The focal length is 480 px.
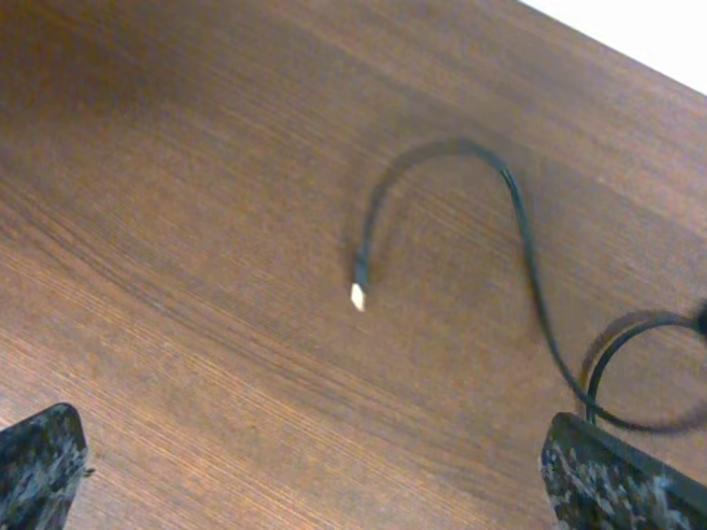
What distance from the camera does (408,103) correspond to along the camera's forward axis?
41.4 cm

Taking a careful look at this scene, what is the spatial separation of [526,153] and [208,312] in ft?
0.966

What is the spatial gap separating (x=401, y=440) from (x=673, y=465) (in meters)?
0.203

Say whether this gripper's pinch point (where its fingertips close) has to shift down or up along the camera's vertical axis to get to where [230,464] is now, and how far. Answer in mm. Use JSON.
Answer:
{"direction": "down", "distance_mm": 95}

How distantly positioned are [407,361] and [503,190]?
0.545ft

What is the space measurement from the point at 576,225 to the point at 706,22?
20.6cm

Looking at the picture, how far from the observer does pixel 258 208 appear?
14.21 inches

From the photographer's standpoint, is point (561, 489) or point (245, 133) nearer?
point (561, 489)

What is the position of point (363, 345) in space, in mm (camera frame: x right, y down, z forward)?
(6, 57, 344)

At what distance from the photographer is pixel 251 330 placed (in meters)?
0.333

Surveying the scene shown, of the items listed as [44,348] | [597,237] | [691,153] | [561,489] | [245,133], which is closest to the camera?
[561,489]

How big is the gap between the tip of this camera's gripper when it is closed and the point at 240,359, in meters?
0.243

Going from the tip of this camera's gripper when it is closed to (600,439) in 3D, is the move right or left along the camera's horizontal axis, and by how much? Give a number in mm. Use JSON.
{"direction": "right", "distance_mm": 48}

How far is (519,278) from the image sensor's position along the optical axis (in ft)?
1.252

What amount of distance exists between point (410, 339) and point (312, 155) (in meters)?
0.163

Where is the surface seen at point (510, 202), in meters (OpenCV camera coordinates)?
(0.128, -0.051, 0.401)

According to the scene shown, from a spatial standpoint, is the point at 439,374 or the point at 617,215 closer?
the point at 439,374

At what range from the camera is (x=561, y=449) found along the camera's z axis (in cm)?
9.2

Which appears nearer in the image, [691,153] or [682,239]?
[682,239]

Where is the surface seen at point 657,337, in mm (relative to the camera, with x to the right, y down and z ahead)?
(238, 57, 387)

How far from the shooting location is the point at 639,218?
16.48 inches

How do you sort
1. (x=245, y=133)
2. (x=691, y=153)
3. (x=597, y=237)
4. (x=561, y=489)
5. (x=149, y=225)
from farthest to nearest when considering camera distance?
(x=691, y=153)
(x=597, y=237)
(x=245, y=133)
(x=149, y=225)
(x=561, y=489)

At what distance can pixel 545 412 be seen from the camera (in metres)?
0.353

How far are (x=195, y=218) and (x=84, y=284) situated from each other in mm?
89

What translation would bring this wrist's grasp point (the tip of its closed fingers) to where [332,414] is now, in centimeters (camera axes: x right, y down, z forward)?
(-0.8, 6.8, 23.1)

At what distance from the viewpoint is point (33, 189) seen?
334 millimetres

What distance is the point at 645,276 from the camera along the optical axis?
402 mm
